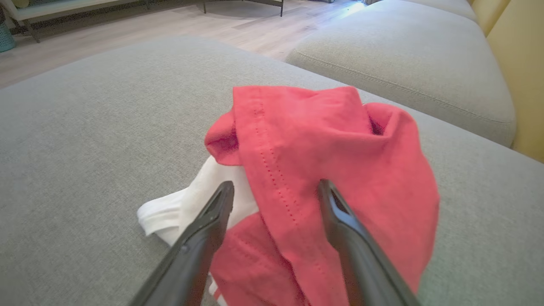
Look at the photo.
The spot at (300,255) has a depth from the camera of 9.3 cm.
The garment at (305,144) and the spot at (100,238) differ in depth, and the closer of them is the garment at (305,144).
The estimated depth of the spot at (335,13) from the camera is 229.4 cm.
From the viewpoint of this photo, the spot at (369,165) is 10.4 cm away.
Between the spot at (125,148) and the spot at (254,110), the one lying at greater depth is the spot at (125,148).
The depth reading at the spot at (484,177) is 21.1 cm.
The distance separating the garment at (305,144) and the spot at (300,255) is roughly 5.1 cm.
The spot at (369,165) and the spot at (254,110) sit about 7.0 cm from each other.
